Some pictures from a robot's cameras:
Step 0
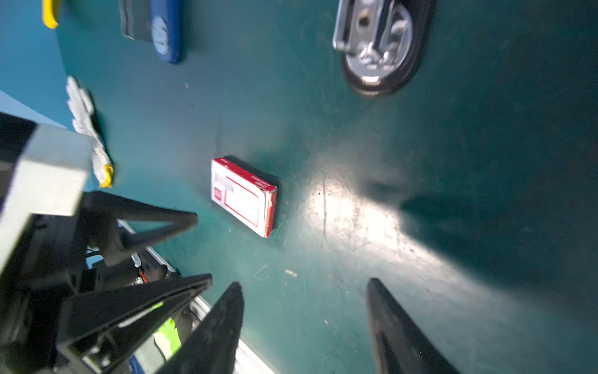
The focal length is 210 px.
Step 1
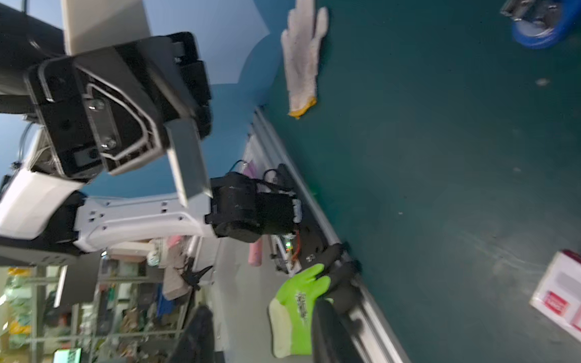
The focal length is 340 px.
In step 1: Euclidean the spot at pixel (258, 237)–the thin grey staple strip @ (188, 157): 396 mm
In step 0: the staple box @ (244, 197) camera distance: 167 mm
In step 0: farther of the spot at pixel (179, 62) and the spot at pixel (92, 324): the spot at pixel (179, 62)
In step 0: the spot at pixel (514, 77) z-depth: 78 mm
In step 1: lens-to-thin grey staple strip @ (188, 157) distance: 138 mm
